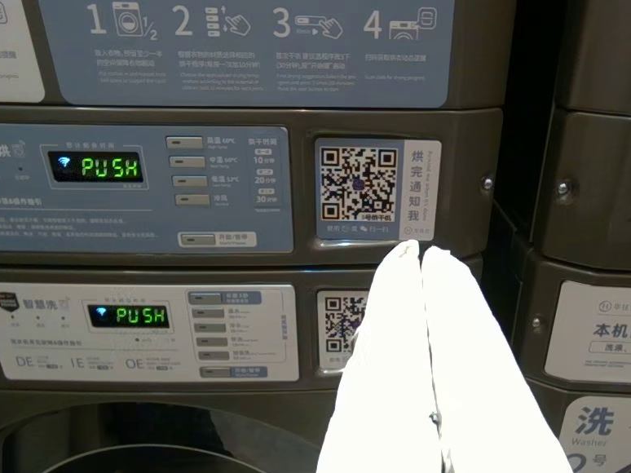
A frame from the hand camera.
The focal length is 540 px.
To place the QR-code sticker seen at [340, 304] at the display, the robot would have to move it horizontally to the left in the image.
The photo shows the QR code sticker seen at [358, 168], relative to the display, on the right.
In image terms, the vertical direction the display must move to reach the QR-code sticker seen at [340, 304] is down.
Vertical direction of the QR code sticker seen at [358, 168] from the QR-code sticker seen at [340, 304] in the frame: up
